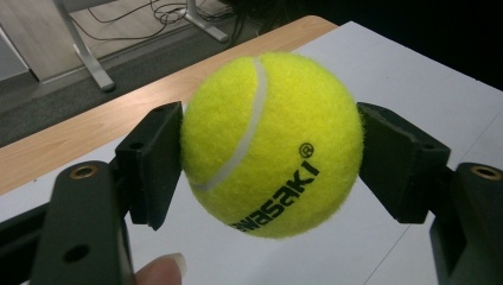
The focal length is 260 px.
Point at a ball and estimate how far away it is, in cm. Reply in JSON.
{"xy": [273, 132], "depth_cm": 7.9}
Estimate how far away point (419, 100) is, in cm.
39.0
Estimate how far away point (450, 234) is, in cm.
7.0
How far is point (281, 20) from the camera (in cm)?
145.1
